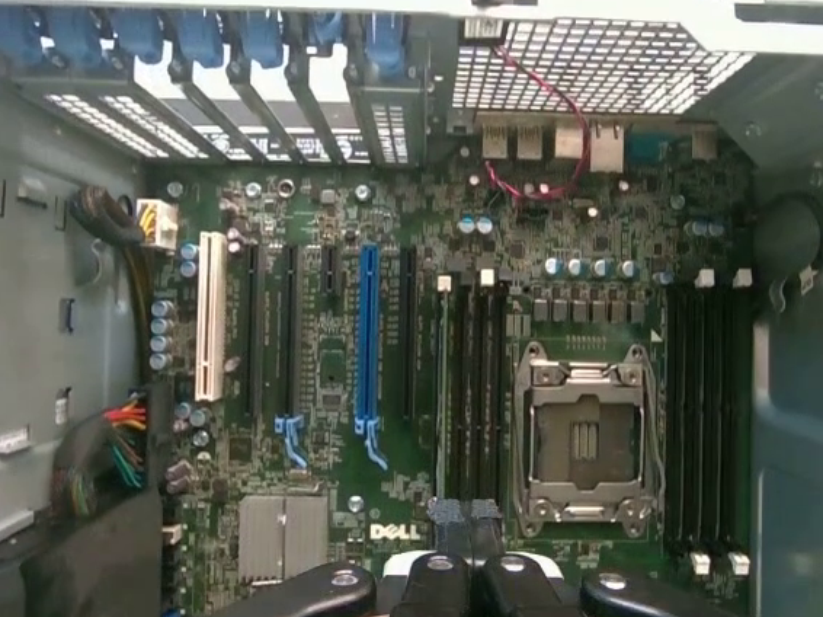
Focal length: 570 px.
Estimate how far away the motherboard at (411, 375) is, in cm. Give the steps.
True span ≈ 29.8 cm
Edges: (173, 379), (733, 371)
Span in pixels = √((733 − 173)² + (379 − 371)²) = 560 px
Distance = focal length × true span ÷ span in pixels = 570 × 29.8 ÷ 560 = 30.3 cm
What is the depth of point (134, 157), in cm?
29.0
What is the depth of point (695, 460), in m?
0.304
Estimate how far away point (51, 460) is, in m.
0.234
